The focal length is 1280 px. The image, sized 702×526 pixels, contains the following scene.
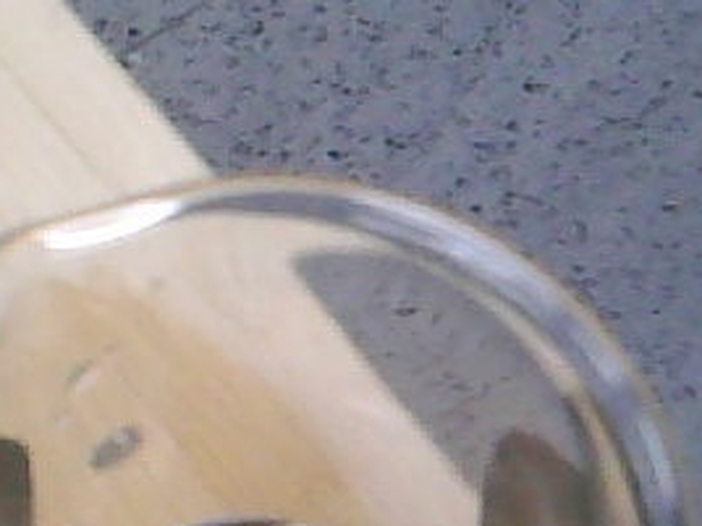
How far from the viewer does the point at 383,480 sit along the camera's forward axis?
139 mm

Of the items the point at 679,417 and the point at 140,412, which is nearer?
the point at 140,412

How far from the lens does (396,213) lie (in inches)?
6.51

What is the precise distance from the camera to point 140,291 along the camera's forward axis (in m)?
0.150

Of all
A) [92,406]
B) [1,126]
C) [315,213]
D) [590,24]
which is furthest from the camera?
[590,24]

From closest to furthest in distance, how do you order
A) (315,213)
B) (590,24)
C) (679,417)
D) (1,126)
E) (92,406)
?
(92,406) → (315,213) → (1,126) → (679,417) → (590,24)

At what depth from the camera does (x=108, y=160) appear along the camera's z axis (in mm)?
228

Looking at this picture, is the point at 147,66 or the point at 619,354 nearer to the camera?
the point at 619,354

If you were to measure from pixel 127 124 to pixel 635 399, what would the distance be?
0.101 metres

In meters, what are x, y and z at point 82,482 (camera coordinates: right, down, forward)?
(-0.021, 0.017, 0.102)

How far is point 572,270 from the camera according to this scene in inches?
10.09

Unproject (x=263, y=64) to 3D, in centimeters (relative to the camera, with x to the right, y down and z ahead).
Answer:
(-1.8, -4.1, 26.2)

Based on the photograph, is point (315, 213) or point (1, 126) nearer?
point (315, 213)

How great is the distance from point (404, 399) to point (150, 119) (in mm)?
102

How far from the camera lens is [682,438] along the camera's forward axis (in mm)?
247

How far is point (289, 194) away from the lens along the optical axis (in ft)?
0.536

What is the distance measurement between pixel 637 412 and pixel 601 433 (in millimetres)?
27

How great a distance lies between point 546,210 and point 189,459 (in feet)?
0.457

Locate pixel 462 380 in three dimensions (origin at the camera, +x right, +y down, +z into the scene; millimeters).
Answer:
(13, 14, 154)

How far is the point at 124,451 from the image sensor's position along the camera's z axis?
0.136m

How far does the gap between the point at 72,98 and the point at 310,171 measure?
50mm

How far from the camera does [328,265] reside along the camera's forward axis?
0.522 ft

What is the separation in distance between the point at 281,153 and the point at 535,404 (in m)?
0.115
